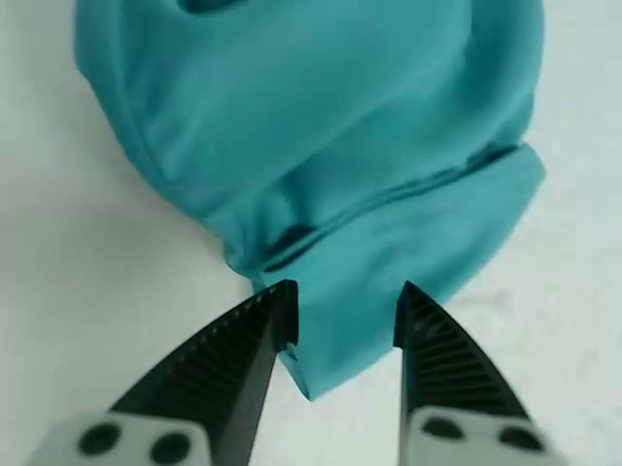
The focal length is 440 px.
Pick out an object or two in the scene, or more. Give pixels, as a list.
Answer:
- teal shirt [321, 127]

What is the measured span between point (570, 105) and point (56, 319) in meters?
0.251

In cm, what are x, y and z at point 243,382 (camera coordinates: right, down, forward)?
(-1.7, 3.1, 9.2)

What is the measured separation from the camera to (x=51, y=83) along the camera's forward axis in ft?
0.585

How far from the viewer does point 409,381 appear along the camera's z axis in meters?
0.092

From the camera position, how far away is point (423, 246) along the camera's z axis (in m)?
0.202

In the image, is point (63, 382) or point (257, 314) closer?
point (257, 314)

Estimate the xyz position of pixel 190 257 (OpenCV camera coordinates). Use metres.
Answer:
(-0.057, 0.011, 0.192)

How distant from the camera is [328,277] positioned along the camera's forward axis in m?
0.189

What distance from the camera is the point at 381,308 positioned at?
195 mm

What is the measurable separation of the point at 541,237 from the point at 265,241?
0.427ft

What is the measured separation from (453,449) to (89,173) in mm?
175

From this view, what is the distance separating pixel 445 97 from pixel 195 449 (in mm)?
183

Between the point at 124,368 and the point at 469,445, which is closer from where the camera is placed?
the point at 469,445

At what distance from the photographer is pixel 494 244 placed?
20.8 centimetres

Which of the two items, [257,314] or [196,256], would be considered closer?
[257,314]

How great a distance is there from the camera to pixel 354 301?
0.194 metres

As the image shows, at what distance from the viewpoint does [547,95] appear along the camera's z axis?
0.680 feet
